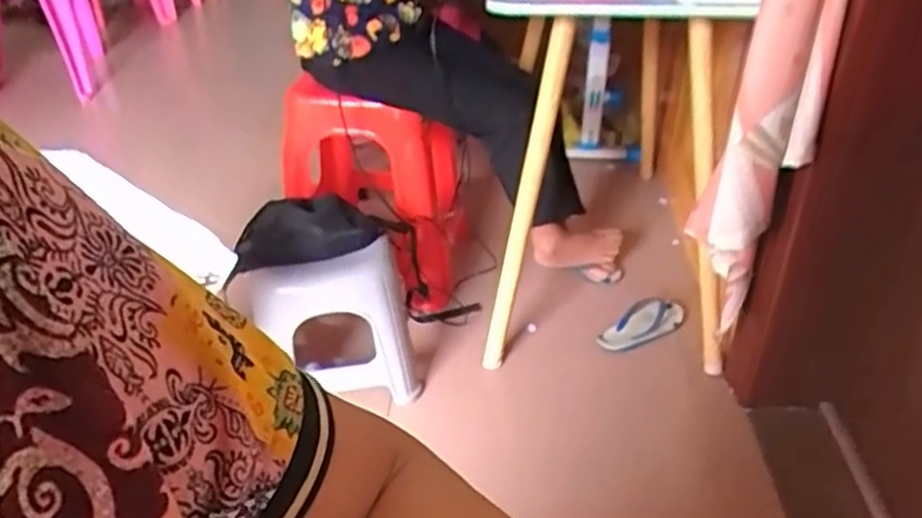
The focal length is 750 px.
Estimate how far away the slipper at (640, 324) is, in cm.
171.2
